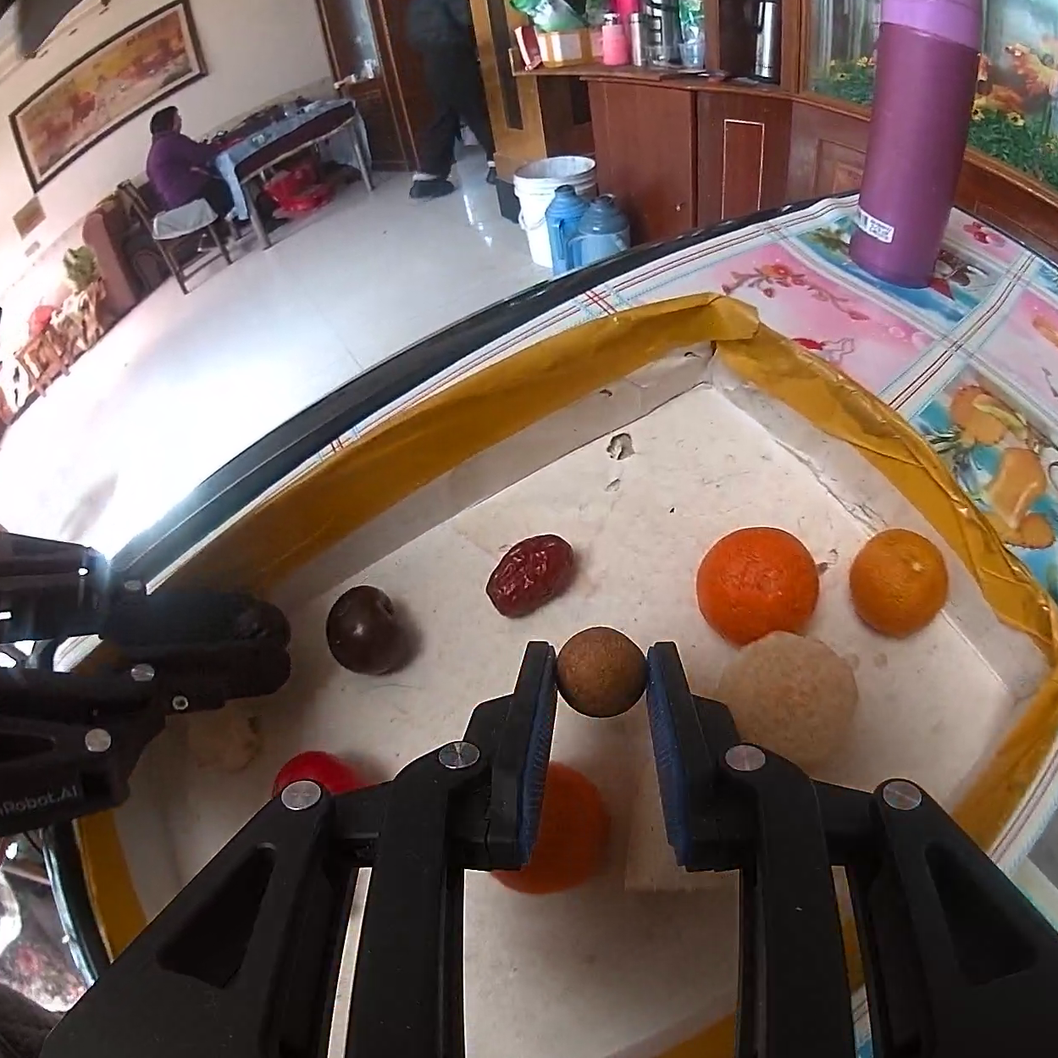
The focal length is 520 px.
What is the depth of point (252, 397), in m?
1.53
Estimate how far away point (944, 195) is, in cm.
21.4
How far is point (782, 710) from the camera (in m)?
0.11
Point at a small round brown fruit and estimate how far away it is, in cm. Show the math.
Location: (601, 666)
Opposite edges: (601, 627), (601, 717)
Size in the image = 717 - 627 = 90 px
Actual size ~ 2.0 cm
Distance = focal length * actual size / size in the image = 520 * 2.0 / 90 = 11.6 cm
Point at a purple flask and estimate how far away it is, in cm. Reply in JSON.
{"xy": [906, 180], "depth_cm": 21.8}
